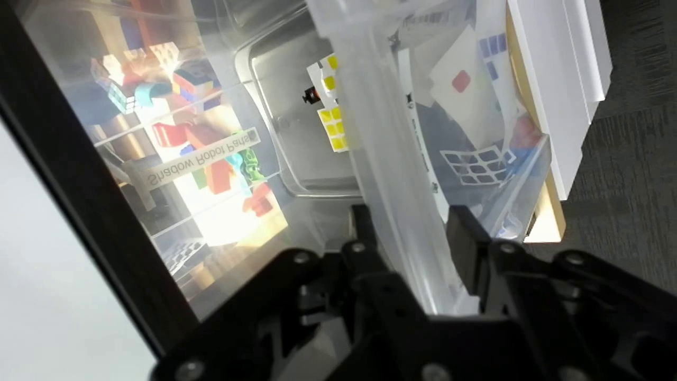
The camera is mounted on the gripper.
what depth is pixel (628, 117) at
In mm, please.
1122 mm

What's the camera's distance to pixel (41, 104), in mm?
123 mm

Pixel (190, 359) vs pixel (120, 217): is the first one farther from the camera? Write 1 for yes and 0 for no.
0

Compute the depth of pixel (464, 350) in camera coordinates. In mm, please.
86 mm

In this image, which is closer: pixel (388, 162) or pixel (610, 93)?
pixel (388, 162)

